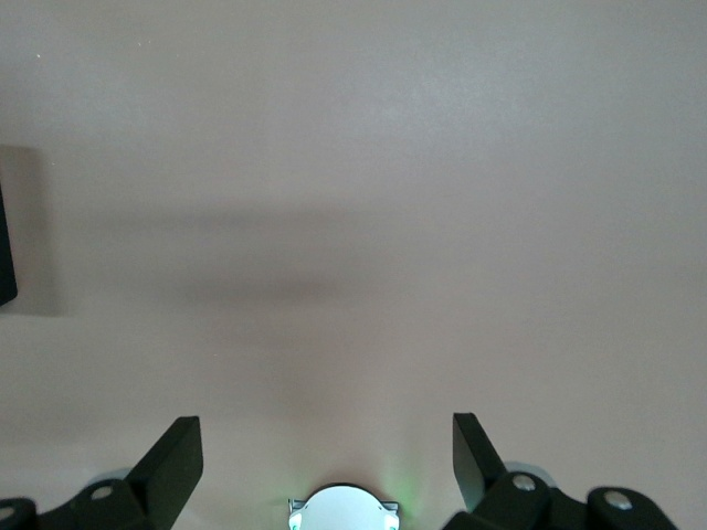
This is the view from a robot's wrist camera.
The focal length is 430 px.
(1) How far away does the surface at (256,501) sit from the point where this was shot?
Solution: 0.735 meters
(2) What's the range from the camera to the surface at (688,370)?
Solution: 0.635 meters
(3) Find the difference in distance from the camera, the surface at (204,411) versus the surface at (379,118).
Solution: 0.131 meters
